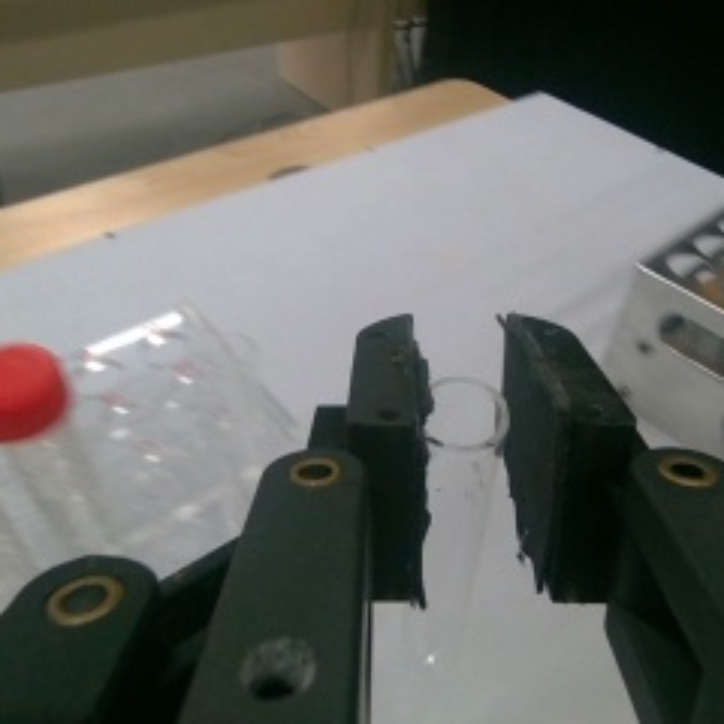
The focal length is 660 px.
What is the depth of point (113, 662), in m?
0.05
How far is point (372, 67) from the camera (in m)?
1.76
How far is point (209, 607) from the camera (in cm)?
6.9
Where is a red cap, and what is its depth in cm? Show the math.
Location: (13, 381)
Edge pixels: (1, 349), (30, 435)
Span in pixels = √((30 - 1)² + (435 - 349)²) = 91 px
True span ≈ 2.1 cm
Depth = focal length · true span / span in pixels = 660 · 2.1 / 91 = 15.2 cm
